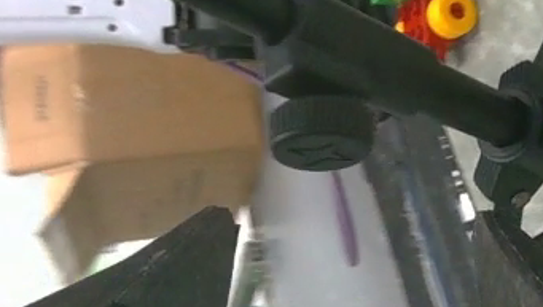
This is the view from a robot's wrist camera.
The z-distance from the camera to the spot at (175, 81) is 33.6 inches.
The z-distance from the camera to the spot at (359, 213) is 22.9 inches.
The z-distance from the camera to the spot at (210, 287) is 5.2 inches.
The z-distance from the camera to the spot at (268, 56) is 5.6 inches.
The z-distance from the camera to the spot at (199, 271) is 4.8 inches.
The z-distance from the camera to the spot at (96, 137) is 32.2 inches.
